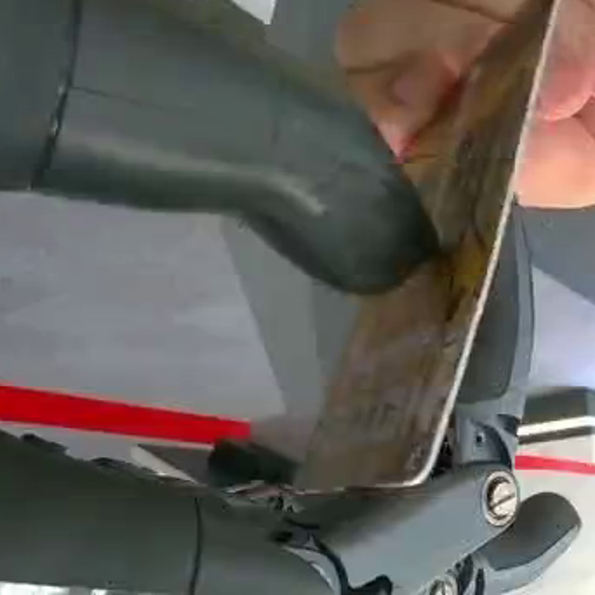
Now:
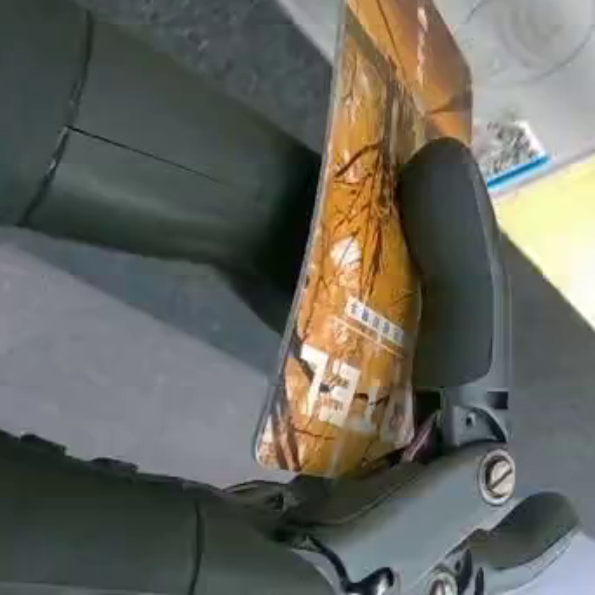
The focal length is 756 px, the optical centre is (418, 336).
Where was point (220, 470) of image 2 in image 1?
hidden
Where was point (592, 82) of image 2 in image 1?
out of view
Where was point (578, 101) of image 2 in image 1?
out of view
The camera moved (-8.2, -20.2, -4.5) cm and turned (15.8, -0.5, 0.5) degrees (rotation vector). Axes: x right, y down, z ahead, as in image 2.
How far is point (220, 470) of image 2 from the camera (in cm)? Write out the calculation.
Same point in image 1: hidden, so can't triangulate
Estimated depth ~ 249.9 cm
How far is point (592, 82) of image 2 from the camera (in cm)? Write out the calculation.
Same point in image 1: out of view, so can't triangulate
Estimated depth ~ 18.7 cm
